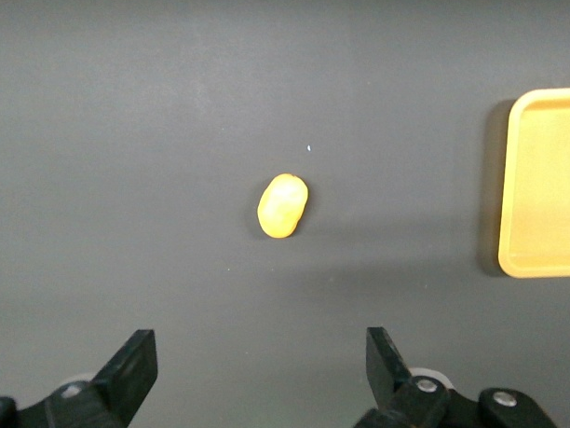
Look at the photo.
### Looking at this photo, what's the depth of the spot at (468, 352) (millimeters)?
572 millimeters

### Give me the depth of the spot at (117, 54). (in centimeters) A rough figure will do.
49 centimeters

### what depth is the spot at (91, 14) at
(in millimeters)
485 millimeters

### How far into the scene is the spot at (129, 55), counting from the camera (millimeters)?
494 millimeters

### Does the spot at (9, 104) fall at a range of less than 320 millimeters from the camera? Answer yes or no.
no

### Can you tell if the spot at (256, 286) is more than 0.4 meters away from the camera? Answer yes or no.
yes

